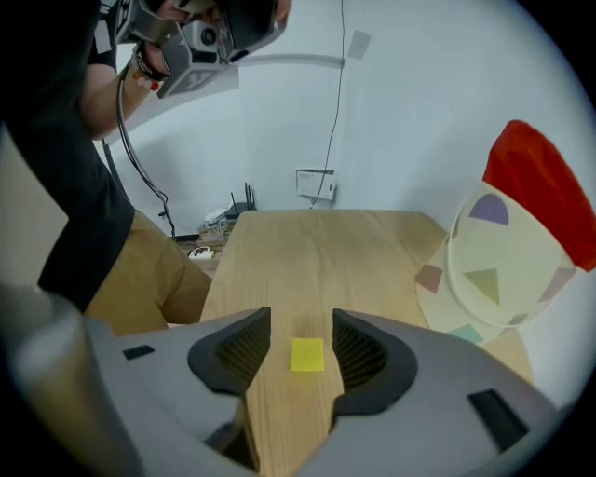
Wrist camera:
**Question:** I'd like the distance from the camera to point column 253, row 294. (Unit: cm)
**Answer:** 18.7

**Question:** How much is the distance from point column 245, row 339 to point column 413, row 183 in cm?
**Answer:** 63.8

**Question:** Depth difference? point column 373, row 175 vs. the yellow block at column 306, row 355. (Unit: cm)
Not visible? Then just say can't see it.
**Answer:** 52.7

